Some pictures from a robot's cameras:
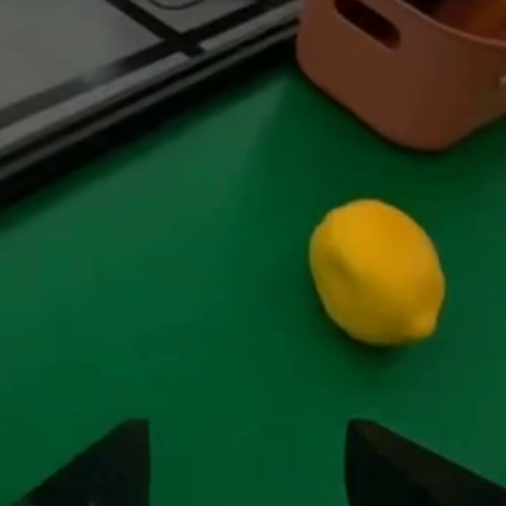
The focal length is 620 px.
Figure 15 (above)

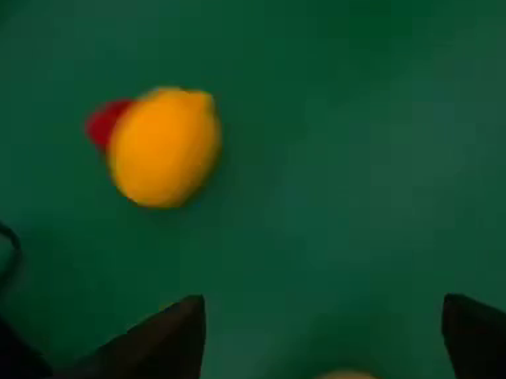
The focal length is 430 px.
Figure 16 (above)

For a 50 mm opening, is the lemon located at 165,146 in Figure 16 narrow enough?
no

